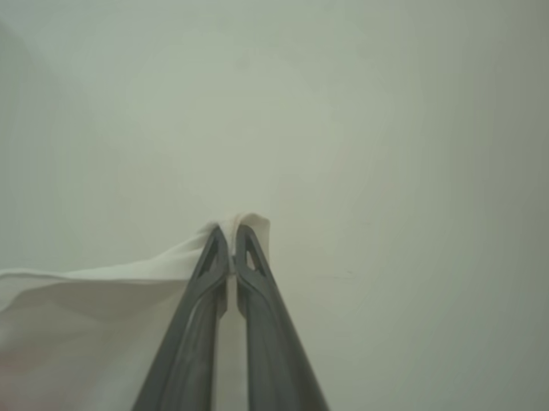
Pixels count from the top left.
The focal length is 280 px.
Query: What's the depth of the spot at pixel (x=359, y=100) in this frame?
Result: Approximately 61.7 centimetres.
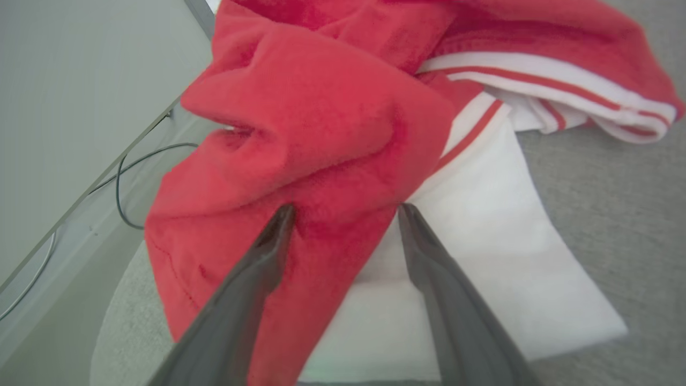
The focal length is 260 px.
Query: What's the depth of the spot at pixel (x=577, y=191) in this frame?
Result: Approximately 10.7 centimetres.
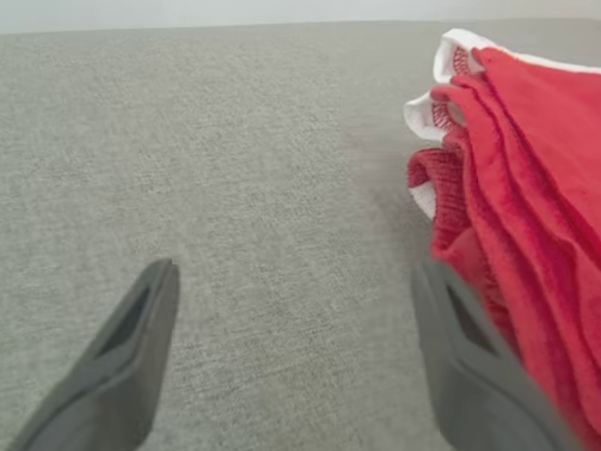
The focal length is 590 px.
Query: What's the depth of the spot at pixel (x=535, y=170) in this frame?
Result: Approximately 19.0 centimetres.
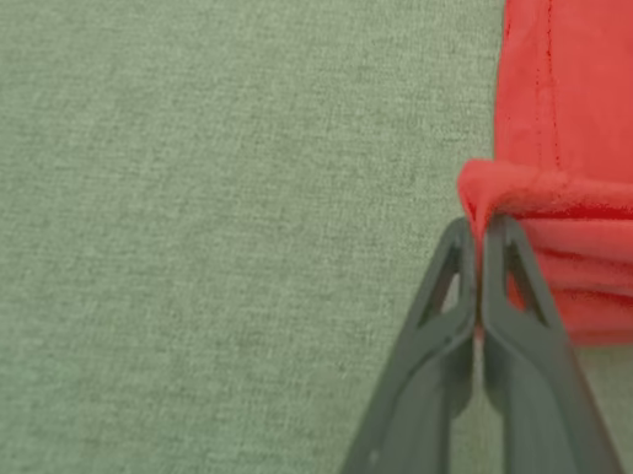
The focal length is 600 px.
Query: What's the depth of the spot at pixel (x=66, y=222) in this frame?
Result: Approximately 17.6 centimetres.
